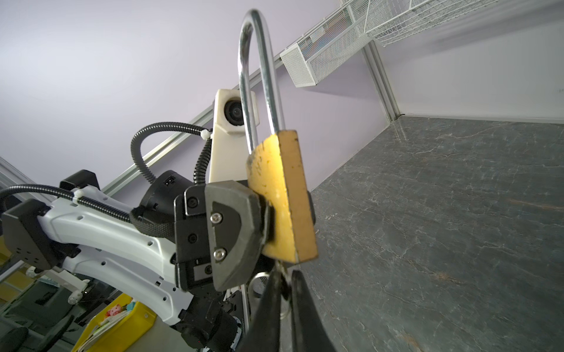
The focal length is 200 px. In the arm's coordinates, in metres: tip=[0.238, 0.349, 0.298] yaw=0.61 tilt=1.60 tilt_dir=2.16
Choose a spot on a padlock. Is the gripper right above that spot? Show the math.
Padlock: at (280, 195)
Where the gripper would land: (282, 282)
Offset right in the picture ≈ 0.025 m
Offset up in the picture ≈ -0.001 m
Picture right, in the arm's axes = (cos(yaw), sin(yaw)) = (cos(0.61), sin(0.61)) = (0.820, 0.573)
Picture up, in the arm's axes = (-sin(yaw), cos(yaw)) = (-0.573, 0.820)
Move = offset right * picture right + offset up * picture up = 0.025 * (0.820, 0.573) + (-0.001) * (-0.573, 0.820) = (0.021, 0.014) m
Goal = tip + move = (0.238, 0.349) + (0.021, 0.014) = (0.259, 0.363) m
Length of the move = sqrt(0.021^2 + 0.014^2) = 0.025 m
Lined up (within 0.02 m)? 0.025 >= 0.02, so no
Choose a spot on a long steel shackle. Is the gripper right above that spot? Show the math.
Long steel shackle: at (271, 82)
Where the gripper would land: (282, 282)
Offset right in the picture ≈ 0.041 m, after correcting for the viewing angle (in raw pixels, the point is left of the landing spot)
Offset up in the picture ≈ 0.027 m
Picture right, in the arm's axes = (cos(yaw), sin(yaw)) = (cos(0.61), sin(0.61)) = (0.820, 0.573)
Picture up, in the arm's axes = (-sin(yaw), cos(yaw)) = (-0.573, 0.820)
Move = offset right * picture right + offset up * picture up = 0.041 * (0.820, 0.573) + 0.027 * (-0.573, 0.820) = (0.018, 0.046) m
Goal = tip + move = (0.238, 0.349) + (0.018, 0.046) = (0.256, 0.395) m
Length of the move = sqrt(0.018^2 + 0.046^2) = 0.049 m
Lined up (within 0.02 m)? 0.049 >= 0.02, so no
